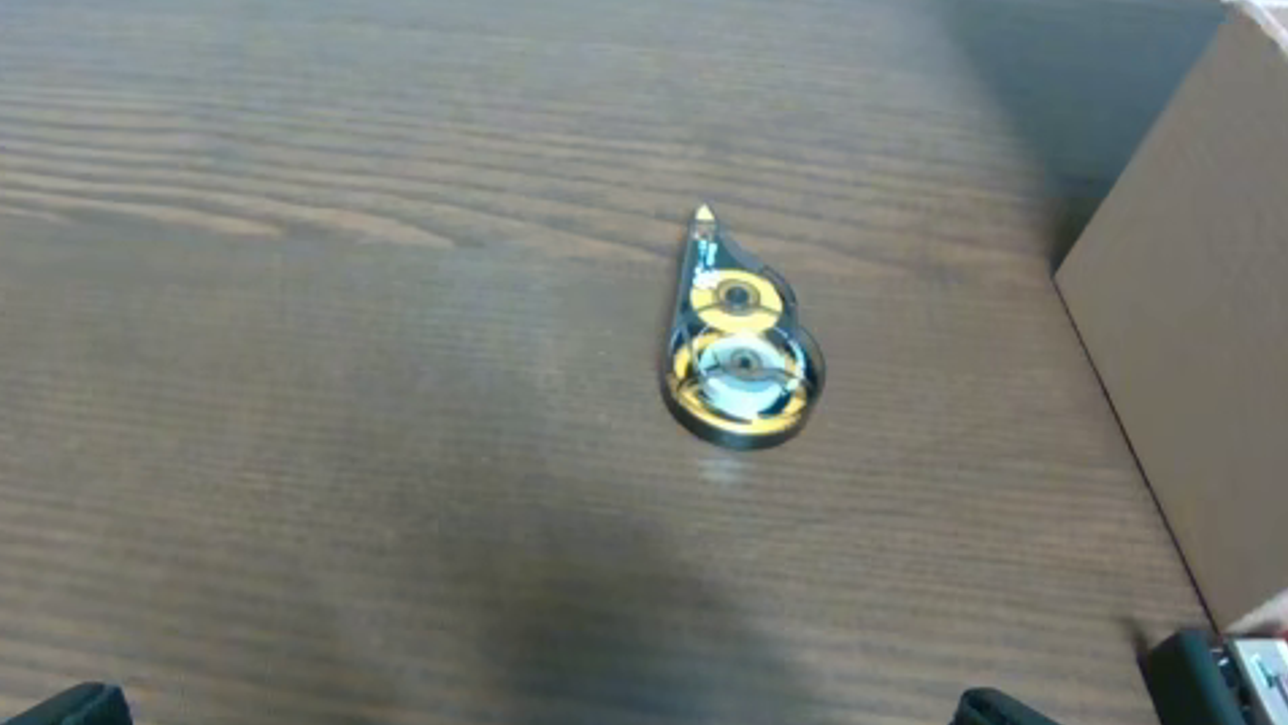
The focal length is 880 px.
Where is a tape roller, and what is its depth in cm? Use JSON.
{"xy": [745, 366], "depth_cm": 25.8}
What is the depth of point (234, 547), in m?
0.231
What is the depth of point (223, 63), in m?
0.367
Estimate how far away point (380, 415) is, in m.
0.259
